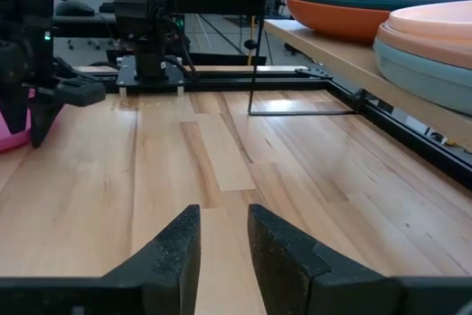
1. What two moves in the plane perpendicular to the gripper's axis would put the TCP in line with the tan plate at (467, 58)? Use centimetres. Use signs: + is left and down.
(-11.2, -5.4)
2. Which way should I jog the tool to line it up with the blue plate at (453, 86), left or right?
right
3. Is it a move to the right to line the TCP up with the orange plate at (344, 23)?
Yep
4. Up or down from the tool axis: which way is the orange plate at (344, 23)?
up
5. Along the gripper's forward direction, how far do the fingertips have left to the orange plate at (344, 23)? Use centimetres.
20.3
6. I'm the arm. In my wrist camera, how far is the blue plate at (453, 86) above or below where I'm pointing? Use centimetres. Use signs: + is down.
-4.1
